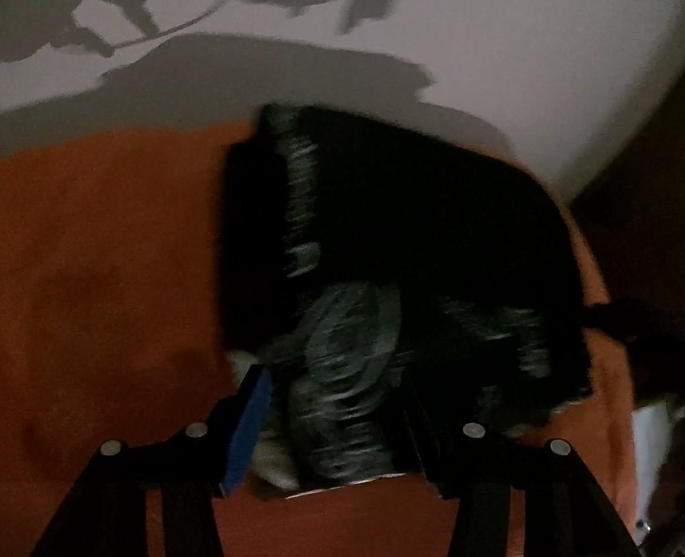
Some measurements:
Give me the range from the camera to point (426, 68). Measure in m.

0.381

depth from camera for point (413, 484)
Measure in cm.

17.2

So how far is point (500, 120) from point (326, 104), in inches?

13.0

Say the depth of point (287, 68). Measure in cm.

35.5

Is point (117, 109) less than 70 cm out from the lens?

yes

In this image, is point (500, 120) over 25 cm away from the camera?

yes

